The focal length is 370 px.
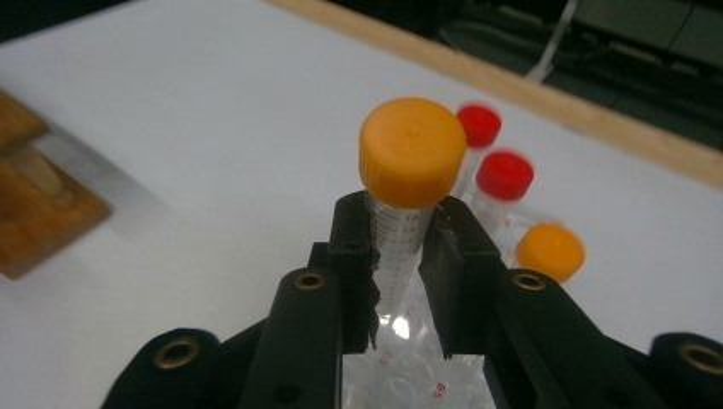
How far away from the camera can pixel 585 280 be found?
26.4 centimetres

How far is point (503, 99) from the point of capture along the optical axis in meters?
0.429

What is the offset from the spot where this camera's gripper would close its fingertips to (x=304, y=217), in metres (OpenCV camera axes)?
(-0.052, 0.004, 0.169)

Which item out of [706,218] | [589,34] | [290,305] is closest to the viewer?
[290,305]

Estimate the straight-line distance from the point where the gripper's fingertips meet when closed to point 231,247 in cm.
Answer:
18.1

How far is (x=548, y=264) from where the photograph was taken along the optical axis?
129mm

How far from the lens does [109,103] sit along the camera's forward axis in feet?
1.154

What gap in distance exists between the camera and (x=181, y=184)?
0.294 m

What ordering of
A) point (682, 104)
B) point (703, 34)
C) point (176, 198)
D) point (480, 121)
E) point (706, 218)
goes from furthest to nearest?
point (682, 104), point (703, 34), point (706, 218), point (176, 198), point (480, 121)

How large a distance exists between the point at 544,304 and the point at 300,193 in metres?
0.247

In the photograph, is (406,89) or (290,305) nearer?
(290,305)

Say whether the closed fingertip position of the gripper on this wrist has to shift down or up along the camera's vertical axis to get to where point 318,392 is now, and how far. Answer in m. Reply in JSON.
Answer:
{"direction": "down", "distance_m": 0.017}

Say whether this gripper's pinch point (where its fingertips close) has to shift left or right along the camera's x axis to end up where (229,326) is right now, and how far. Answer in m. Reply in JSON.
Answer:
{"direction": "left", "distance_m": 0.089}

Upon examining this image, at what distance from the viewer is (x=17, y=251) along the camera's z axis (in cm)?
23.1

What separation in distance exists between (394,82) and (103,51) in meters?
0.323

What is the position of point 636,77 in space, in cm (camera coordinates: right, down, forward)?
(122.6, -56.3, 163.4)

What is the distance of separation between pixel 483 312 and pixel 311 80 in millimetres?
362

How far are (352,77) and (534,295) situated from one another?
375mm

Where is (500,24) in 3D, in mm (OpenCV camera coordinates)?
(723, -930, 1911)

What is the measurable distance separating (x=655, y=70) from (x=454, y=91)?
6.046 ft

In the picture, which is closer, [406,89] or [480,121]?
[480,121]

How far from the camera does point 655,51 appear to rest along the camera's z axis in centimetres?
165.3

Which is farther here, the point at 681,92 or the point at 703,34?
the point at 681,92

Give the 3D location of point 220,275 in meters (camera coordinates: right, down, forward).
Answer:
(-0.093, 0.047, 0.246)

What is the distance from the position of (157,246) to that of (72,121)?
173 millimetres

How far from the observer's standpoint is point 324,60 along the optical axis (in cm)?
42.4

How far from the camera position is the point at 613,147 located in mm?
360
